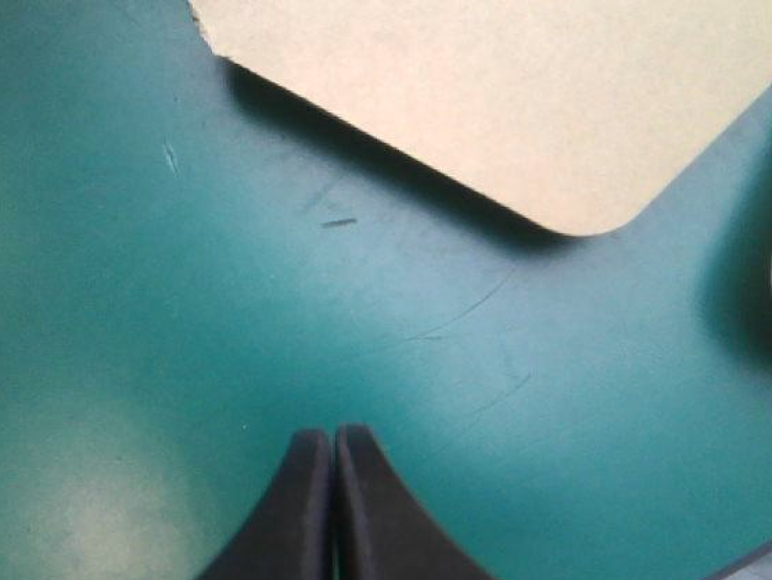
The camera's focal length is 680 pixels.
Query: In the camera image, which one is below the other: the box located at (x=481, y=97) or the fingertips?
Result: the fingertips
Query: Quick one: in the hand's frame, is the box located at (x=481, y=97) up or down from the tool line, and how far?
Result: up 0.057m
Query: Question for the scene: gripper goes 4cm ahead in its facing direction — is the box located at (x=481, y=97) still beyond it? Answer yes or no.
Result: yes
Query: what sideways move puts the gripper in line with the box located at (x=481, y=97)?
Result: right 0.042m
